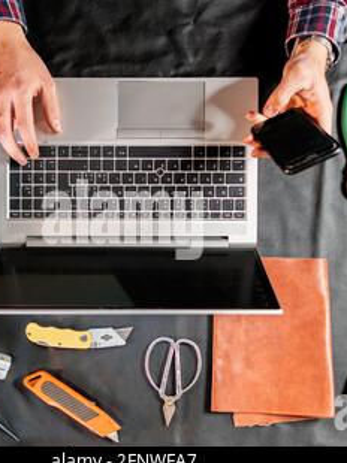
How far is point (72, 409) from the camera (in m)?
0.924
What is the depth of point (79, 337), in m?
0.929
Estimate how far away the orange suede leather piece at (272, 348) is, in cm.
92.2
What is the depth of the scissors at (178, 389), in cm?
93.0
